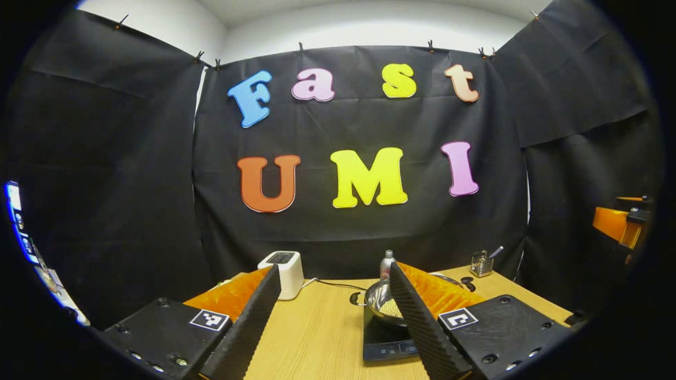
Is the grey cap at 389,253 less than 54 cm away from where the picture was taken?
No
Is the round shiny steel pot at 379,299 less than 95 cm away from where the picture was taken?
Yes
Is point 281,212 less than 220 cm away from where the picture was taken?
Yes
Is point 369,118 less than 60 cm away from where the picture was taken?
No
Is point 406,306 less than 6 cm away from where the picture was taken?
No
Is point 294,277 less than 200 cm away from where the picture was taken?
Yes
